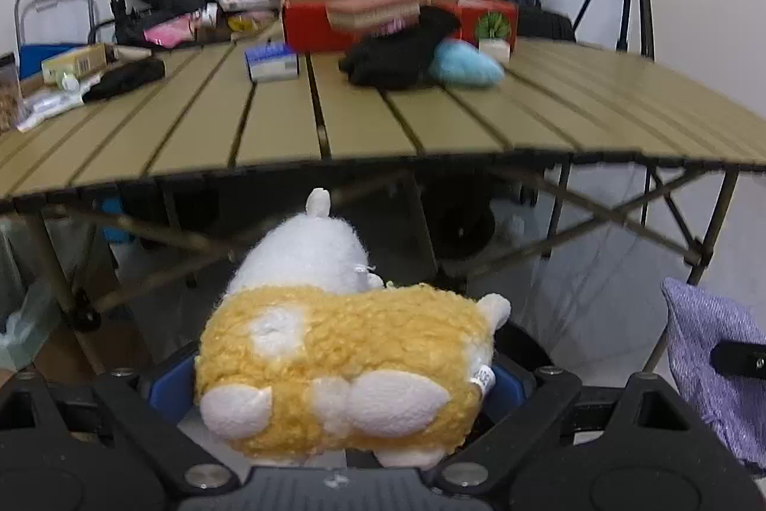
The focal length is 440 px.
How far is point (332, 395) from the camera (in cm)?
10.4
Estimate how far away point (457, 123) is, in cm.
30.7
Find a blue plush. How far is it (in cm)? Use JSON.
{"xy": [466, 65], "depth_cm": 36.7}
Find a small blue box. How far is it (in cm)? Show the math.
Position in the image: (272, 61)
Edges: (245, 64), (298, 59)
Apparent span = √((298 - 245)² + (64 - 59)²) = 53 px
Physical span ≈ 5.5 cm
Depth = focal length × physical span / apparent span = 440 × 5.5 / 53 = 45.7 cm
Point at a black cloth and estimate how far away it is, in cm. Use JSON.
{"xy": [400, 50], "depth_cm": 36.8}
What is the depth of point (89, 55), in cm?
61.9
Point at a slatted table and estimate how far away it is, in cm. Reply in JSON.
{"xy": [371, 127], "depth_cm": 30.4}
